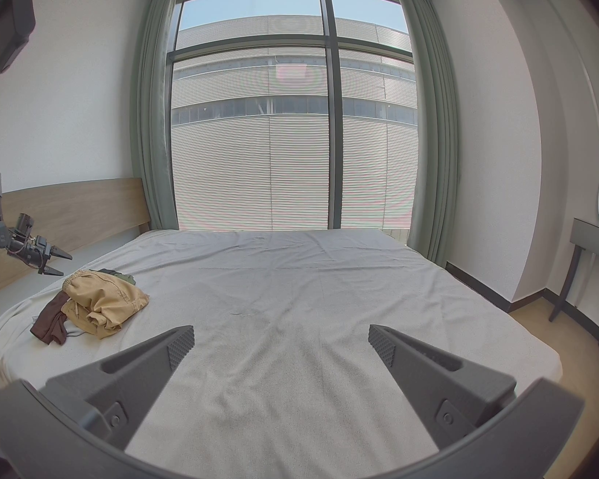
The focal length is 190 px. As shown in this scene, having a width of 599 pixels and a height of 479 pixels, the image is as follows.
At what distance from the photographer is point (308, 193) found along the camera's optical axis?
5.138 ft

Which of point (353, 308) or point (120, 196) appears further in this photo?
point (120, 196)

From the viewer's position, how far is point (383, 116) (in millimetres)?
1325

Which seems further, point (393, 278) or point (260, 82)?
point (260, 82)

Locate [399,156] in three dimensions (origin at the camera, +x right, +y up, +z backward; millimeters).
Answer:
(852, 690, -1415)

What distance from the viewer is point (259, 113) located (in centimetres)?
133.0

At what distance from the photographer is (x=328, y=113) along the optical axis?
1.367 metres

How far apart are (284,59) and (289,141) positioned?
767mm

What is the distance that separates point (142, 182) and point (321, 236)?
60.69 inches

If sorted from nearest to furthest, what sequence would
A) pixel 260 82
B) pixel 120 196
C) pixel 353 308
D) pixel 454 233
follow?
pixel 353 308 → pixel 120 196 → pixel 260 82 → pixel 454 233

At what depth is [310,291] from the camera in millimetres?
657

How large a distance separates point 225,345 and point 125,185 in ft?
4.846

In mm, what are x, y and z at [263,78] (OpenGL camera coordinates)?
(-272, 1347, -1245)

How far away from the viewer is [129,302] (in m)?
0.440

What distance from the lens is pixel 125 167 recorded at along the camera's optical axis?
109.5 cm

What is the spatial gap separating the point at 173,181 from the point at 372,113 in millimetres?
1797

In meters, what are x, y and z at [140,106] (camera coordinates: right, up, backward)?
(-1.297, 1.107, -1.005)

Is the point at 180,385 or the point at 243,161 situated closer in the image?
the point at 180,385

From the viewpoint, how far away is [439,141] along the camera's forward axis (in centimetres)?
125.7

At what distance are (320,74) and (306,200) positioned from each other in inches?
44.37

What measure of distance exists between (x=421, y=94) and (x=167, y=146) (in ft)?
7.126

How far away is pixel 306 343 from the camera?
0.429 metres

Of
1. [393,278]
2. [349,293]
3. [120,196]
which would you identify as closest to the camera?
[349,293]
